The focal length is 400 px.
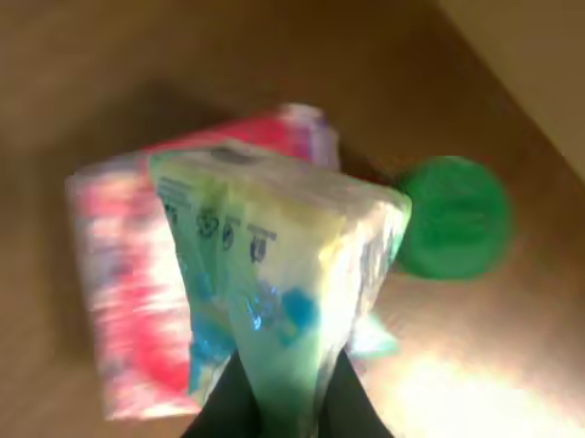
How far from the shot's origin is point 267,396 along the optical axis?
0.069 m

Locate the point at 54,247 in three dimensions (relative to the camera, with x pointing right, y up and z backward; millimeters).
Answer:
(-143, -17, -234)

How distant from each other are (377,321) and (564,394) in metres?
0.177

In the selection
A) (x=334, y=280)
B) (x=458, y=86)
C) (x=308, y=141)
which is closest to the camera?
(x=334, y=280)

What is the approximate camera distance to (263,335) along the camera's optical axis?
0.069 meters

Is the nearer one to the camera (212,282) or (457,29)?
(212,282)

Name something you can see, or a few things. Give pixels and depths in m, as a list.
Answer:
- pink packet (124, 303): 0.188 m
- green round lid (453, 219): 0.213 m
- soft packet (278, 268): 0.066 m

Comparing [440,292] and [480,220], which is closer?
[480,220]

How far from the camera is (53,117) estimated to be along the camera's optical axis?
9.56 inches

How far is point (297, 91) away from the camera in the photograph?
28.8 cm

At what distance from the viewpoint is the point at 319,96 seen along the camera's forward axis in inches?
11.52

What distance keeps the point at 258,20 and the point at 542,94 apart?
0.771 ft

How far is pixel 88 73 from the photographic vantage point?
0.825 ft

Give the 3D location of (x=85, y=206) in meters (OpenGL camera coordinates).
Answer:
(-0.100, 0.006, -0.189)

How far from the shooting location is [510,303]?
315 mm

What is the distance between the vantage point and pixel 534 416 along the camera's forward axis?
30.9cm

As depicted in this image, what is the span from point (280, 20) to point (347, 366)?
0.279 meters

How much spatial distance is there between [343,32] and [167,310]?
243mm
